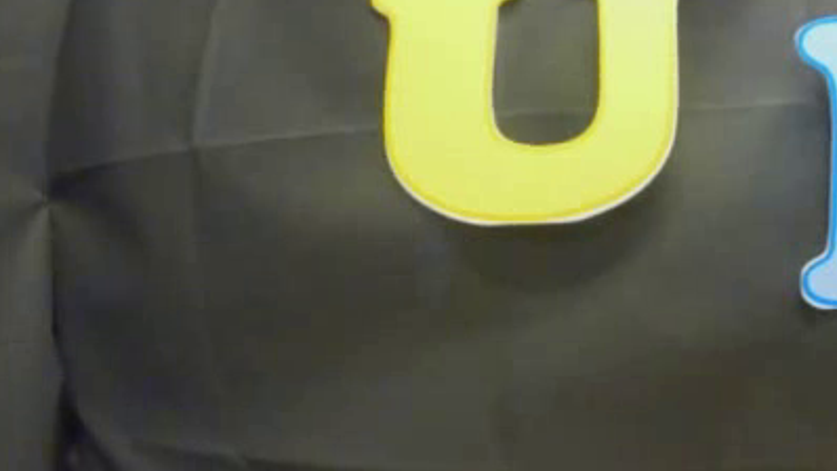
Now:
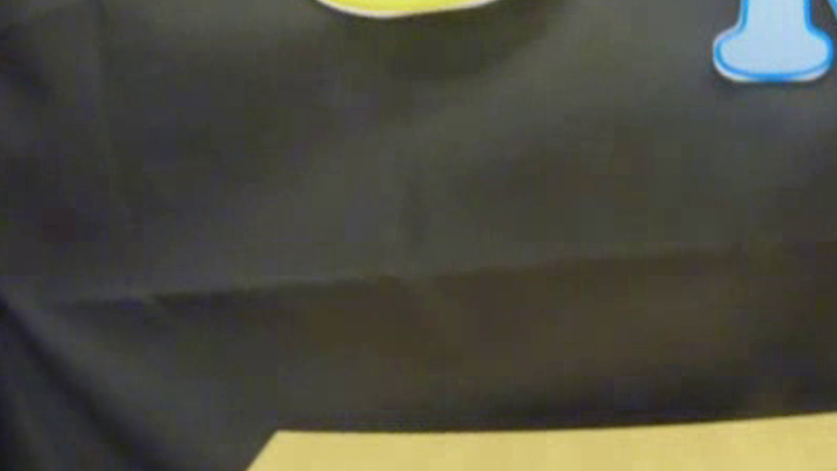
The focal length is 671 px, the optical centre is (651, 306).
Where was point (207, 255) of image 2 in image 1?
[299, 429]
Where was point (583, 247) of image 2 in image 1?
[669, 456]
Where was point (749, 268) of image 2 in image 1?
out of view
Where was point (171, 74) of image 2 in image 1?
[267, 250]
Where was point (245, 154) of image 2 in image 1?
[341, 341]
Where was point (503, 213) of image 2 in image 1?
[594, 422]
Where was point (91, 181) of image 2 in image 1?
[183, 338]
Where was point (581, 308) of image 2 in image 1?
out of view
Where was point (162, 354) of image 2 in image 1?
out of view
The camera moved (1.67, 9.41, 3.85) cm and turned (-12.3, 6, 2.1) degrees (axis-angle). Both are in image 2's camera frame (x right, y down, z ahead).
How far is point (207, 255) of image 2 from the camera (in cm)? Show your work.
In image 1: (299, 429)
Lens distortion: too large to triangulate
Depth ≈ 62.7 cm
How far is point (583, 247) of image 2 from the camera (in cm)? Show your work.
In image 1: (669, 456)
Lens distortion: too large to triangulate
Depth ≈ 65.7 cm
